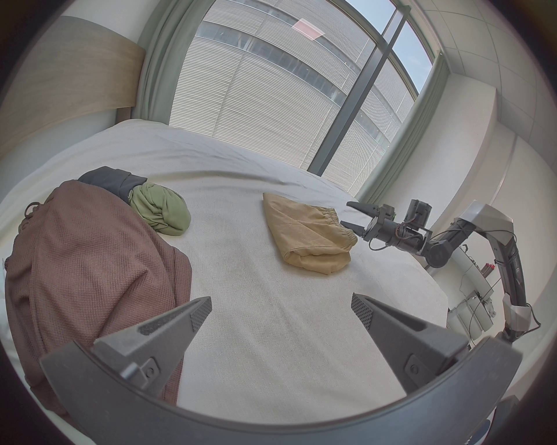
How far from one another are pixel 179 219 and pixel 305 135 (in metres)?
1.370

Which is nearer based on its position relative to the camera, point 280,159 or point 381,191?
point 280,159

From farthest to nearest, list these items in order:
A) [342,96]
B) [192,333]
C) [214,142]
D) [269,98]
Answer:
[342,96]
[269,98]
[214,142]
[192,333]

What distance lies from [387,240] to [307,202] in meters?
0.366

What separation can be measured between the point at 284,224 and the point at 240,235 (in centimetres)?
10.4

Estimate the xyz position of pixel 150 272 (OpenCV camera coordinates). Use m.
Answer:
(-0.153, 0.060, 0.141)

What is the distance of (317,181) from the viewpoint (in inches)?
44.86

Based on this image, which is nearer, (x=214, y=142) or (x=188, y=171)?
(x=188, y=171)

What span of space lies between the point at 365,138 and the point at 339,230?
5.018 feet

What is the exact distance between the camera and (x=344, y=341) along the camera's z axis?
20.5cm

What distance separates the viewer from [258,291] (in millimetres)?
227

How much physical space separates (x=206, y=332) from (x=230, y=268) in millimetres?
109

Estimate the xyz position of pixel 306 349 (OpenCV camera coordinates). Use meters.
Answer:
(0.041, 0.186, 0.177)

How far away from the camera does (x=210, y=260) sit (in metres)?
0.232

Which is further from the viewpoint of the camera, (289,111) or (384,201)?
(384,201)

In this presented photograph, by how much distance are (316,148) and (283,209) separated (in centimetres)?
124.5

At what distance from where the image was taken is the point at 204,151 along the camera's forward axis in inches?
23.58

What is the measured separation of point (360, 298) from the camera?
0.271 ft

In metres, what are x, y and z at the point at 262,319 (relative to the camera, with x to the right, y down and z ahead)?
(-0.024, 0.140, 0.192)

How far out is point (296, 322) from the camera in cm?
20.9

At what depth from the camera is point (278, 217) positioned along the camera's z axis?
0.367 metres

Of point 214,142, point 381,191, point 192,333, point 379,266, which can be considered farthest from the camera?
point 381,191

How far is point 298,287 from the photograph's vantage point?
0.878ft
